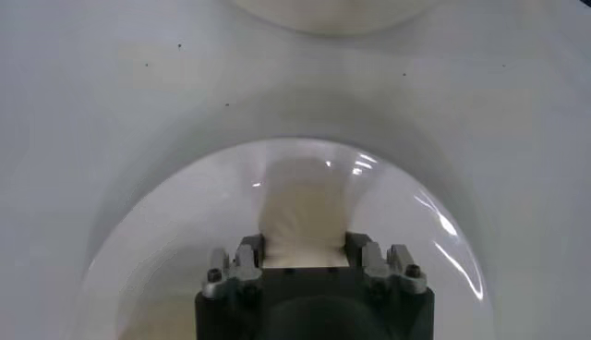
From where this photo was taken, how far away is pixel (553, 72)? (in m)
~0.284 metres.

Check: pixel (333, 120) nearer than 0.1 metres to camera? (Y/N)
N.

